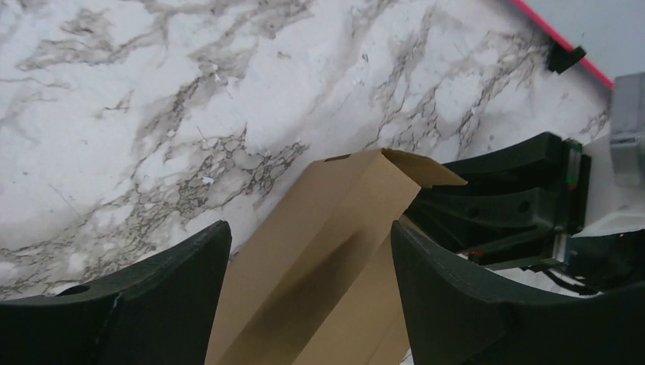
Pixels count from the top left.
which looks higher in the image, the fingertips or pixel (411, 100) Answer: pixel (411, 100)
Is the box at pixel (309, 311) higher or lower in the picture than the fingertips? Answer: lower
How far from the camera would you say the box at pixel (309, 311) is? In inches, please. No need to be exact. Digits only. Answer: 6
